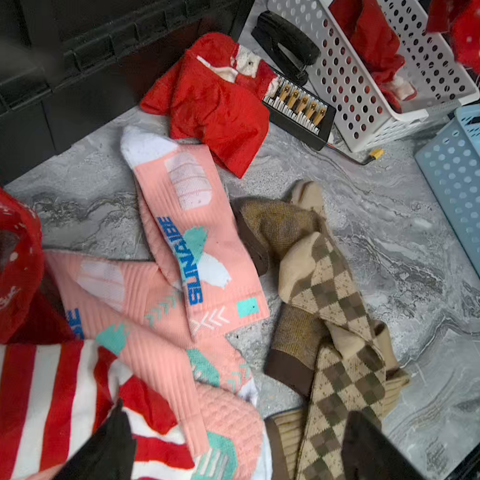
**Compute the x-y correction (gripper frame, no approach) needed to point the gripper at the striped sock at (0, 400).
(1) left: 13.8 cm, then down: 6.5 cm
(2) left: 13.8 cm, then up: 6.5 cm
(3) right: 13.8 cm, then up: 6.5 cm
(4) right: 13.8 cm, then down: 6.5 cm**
1

